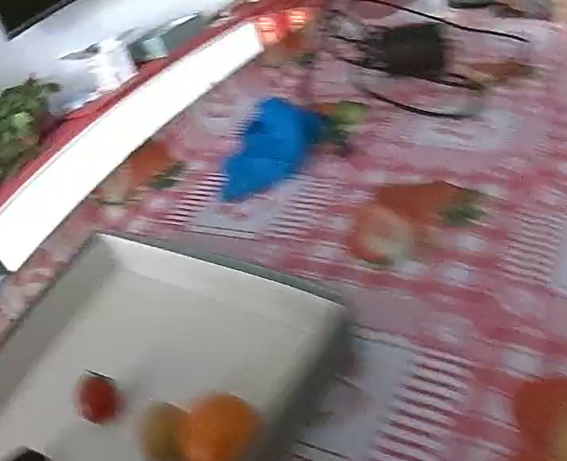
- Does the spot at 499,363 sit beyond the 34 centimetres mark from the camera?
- No.
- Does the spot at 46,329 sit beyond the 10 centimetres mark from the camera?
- Yes.
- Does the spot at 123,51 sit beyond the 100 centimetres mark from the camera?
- Yes.
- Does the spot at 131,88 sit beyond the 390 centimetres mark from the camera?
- No.
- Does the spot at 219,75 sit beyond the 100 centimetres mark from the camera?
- Yes.
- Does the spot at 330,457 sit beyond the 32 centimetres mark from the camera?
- No.
